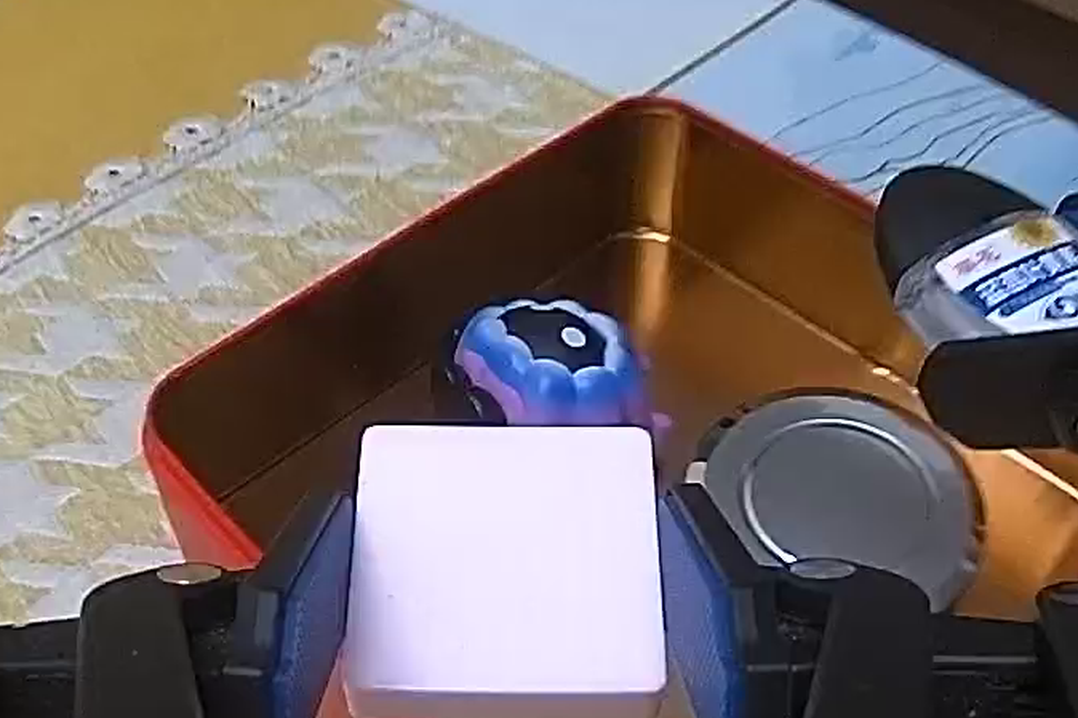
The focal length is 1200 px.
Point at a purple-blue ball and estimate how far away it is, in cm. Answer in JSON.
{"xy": [541, 366], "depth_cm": 27.7}
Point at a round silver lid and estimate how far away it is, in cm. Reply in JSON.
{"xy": [837, 494], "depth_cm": 27.6}
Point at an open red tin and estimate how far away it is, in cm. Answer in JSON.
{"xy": [357, 335], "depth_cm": 31.2}
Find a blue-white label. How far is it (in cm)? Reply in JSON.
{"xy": [1013, 271], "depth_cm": 18.4}
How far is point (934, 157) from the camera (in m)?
0.435
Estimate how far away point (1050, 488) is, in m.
0.306
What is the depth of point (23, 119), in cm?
45.1
